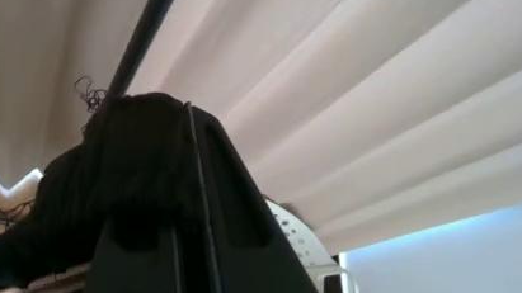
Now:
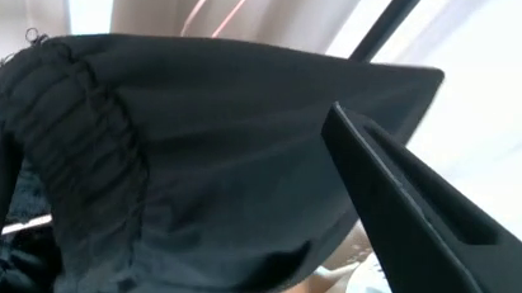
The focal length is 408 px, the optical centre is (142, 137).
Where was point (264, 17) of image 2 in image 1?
out of view
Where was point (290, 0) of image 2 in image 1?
out of view
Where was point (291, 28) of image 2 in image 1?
out of view
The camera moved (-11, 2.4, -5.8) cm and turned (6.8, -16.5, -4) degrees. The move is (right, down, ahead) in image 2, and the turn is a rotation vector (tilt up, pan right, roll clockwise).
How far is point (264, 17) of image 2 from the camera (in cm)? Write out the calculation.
In image 1: out of view, so can't triangulate
Depth by eye ≈ 64.9 cm
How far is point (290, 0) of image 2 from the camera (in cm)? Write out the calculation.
In image 1: out of view, so can't triangulate
Depth by eye ≈ 60.3 cm
